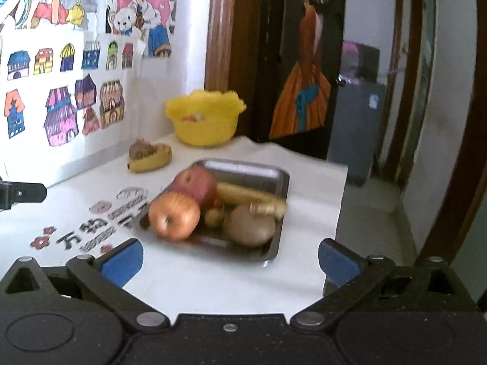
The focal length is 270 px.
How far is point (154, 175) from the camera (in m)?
0.534
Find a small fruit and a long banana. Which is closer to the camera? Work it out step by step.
Small fruit: at (174, 214), depth ≈ 32.7 cm
Long banana: at (159, 159), depth ≈ 56.1 cm
Depths: 32.7 < 56.1
Closer to the camera: small fruit
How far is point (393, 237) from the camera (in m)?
1.464
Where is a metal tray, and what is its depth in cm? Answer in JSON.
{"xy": [273, 180], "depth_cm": 55.2}
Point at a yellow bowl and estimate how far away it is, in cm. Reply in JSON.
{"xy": [220, 108], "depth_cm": 77.5}
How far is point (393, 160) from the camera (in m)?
2.236
